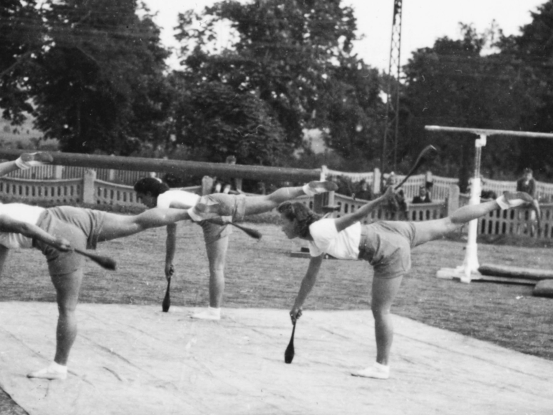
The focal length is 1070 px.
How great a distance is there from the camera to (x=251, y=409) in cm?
707

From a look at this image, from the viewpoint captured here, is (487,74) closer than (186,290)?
No

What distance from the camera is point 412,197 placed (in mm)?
38114

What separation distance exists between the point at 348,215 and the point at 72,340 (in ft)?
7.62

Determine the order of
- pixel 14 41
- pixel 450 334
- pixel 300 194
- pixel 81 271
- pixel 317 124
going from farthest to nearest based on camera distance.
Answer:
pixel 317 124 > pixel 14 41 > pixel 450 334 > pixel 300 194 > pixel 81 271

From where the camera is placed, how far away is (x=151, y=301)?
12943mm

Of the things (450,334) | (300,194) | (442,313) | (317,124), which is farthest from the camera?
(317,124)

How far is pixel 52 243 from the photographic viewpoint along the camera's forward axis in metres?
6.95

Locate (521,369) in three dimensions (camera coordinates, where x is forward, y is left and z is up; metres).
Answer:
(9.34, -2.11, -1.41)

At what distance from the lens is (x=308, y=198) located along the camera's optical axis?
10.7 meters

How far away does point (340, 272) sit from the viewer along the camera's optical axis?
1863 centimetres

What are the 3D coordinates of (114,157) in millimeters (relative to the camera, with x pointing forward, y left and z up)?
(11763, 1799, 559)

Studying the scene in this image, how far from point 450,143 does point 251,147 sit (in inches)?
723

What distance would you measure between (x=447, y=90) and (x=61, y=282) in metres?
44.1

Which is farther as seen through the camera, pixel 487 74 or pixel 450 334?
pixel 487 74

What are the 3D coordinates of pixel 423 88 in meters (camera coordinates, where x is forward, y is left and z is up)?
(50.75, -6.87, 5.55)

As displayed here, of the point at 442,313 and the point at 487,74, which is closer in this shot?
the point at 442,313

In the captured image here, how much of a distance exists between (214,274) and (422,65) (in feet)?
137

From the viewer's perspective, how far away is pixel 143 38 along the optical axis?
32.7 m

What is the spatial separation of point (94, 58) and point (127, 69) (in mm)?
1057

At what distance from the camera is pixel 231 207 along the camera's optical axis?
29.5 feet

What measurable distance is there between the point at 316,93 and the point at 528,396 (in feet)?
117

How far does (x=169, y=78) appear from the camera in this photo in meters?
35.6
